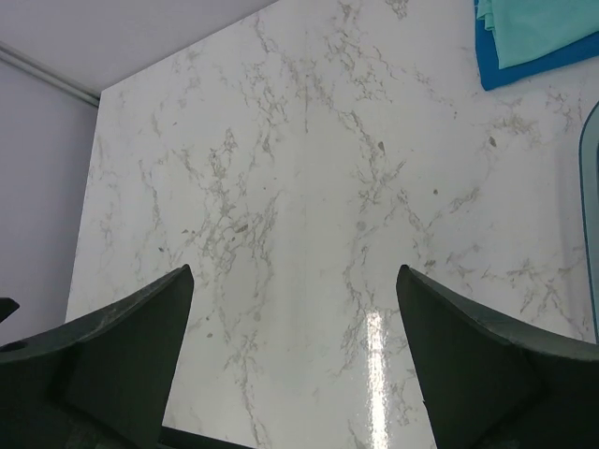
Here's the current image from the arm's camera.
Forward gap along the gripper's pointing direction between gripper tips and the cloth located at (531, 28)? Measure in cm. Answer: 30.4
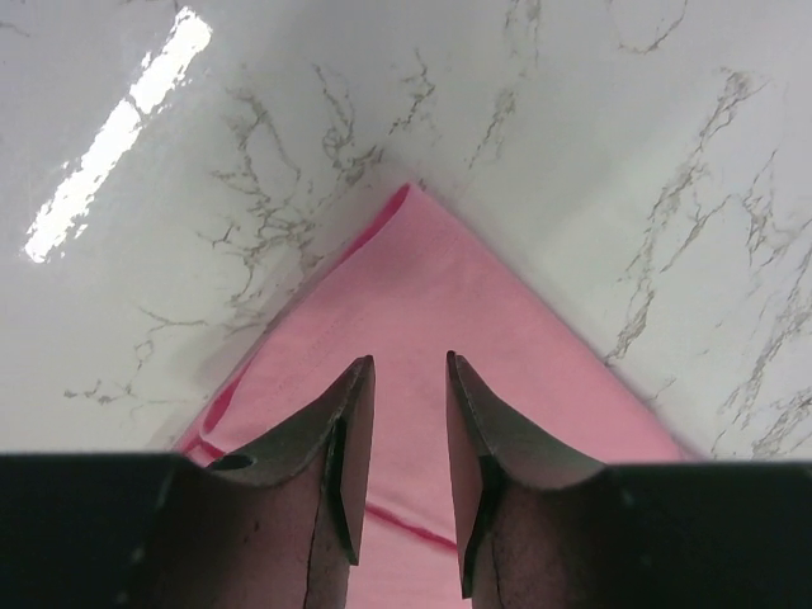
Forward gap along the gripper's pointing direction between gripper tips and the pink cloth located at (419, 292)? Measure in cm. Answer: 3.6
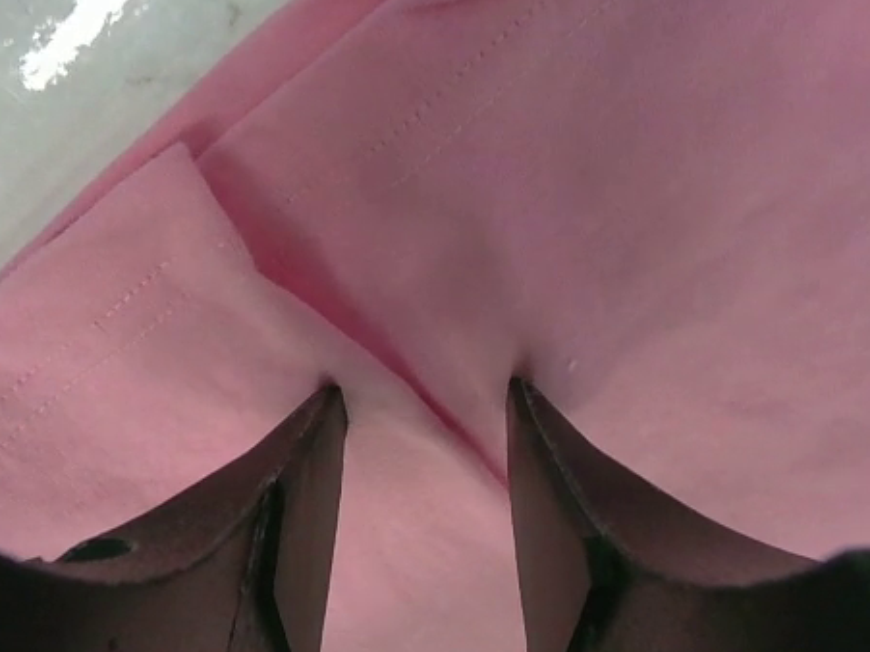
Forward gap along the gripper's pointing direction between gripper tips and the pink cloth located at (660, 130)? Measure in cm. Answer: 2.0
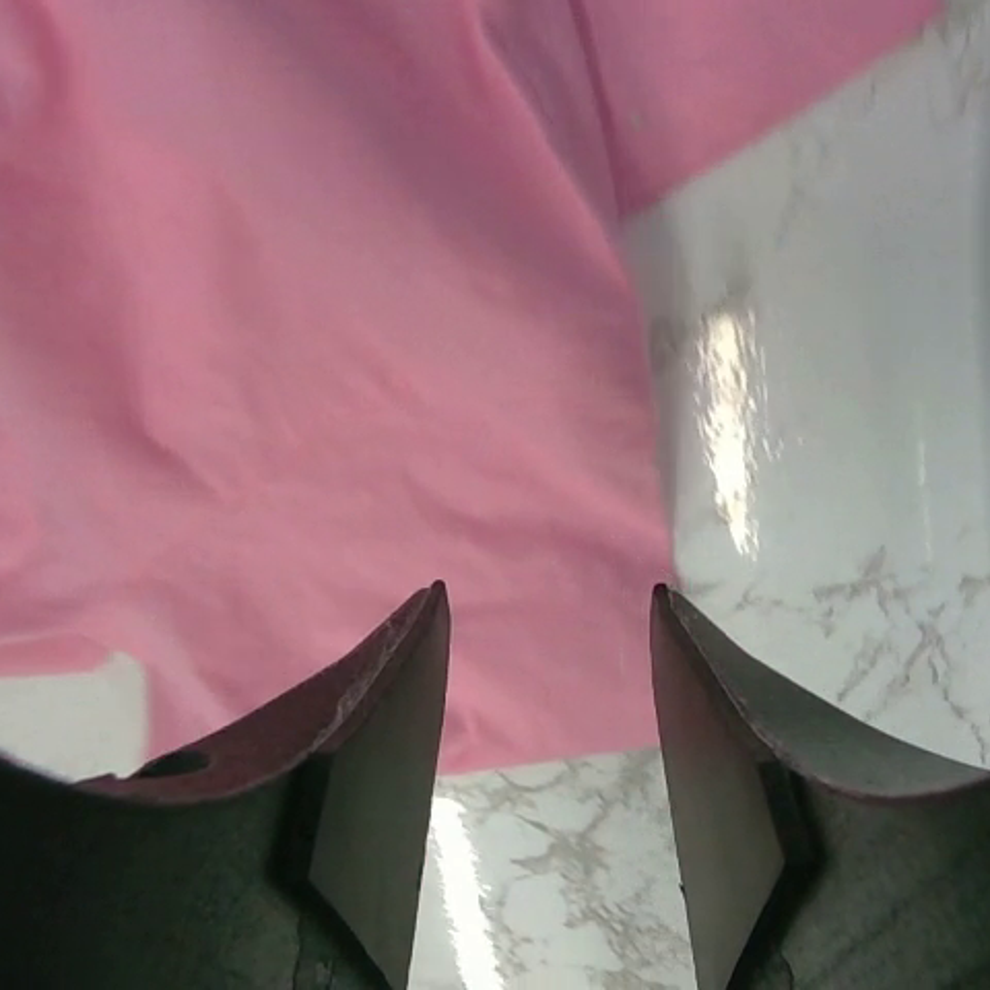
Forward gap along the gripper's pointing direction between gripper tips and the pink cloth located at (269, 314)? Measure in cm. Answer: 9.9
